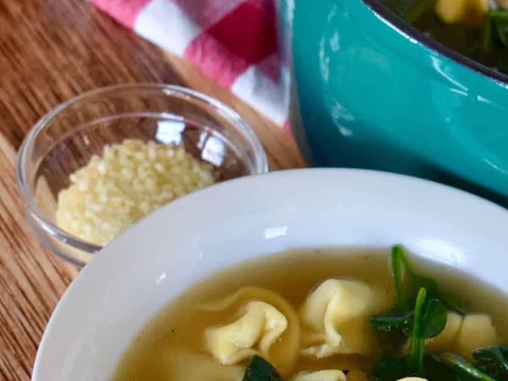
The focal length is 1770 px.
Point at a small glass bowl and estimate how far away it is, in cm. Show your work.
Position in the image: (115, 126)
Edge pixels: (17, 178), (236, 114)
Apparent size = sqrt((236 - 17)^2 + (178 - 114)^2) = 228 px
Real size ≈ 8.0 cm
Distance = focal length * real size / apparent size = 1770 * 8.0 / 228 = 62.1 cm
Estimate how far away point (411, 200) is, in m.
0.54
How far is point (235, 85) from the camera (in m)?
0.65
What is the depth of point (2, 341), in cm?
56.6
